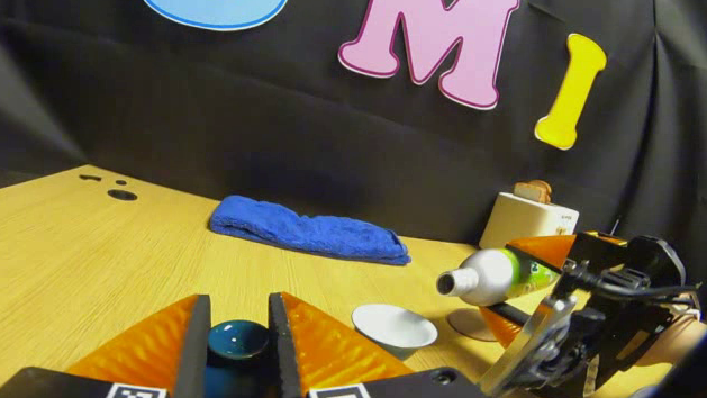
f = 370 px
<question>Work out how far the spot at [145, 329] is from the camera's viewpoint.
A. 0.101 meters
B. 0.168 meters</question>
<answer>A. 0.101 meters</answer>
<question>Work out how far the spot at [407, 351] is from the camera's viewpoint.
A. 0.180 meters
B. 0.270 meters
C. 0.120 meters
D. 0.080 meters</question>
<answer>B. 0.270 meters</answer>
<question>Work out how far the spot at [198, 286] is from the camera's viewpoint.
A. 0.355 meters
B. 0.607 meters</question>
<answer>A. 0.355 meters</answer>
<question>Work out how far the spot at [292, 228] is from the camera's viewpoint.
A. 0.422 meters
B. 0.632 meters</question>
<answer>B. 0.632 meters</answer>
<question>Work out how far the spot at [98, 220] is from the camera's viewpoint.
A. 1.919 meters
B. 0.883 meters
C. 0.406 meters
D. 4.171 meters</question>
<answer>C. 0.406 meters</answer>
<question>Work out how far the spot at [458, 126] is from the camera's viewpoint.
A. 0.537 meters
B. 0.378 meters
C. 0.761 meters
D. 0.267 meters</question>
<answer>C. 0.761 meters</answer>
